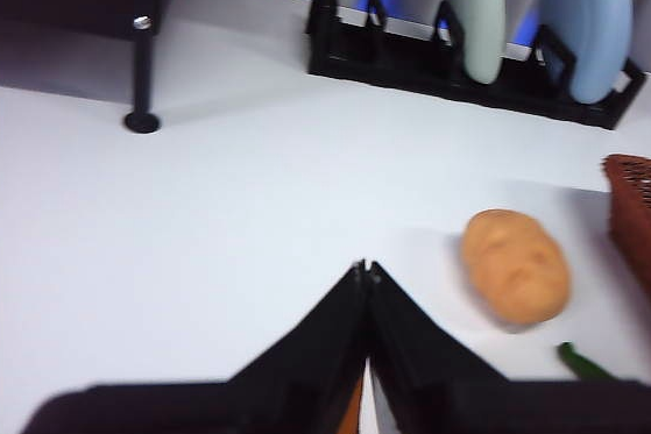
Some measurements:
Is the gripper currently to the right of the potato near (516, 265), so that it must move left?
no

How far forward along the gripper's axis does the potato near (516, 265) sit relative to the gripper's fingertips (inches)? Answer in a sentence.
Counting only the direction the gripper points, the potato near (516, 265) is ahead of the jaw tips by 7.2in.

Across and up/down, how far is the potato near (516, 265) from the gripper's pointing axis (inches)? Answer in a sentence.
The alignment correction needed for the potato near (516, 265) in the end effector's frame is 3.8in to the right and 4.1in down.

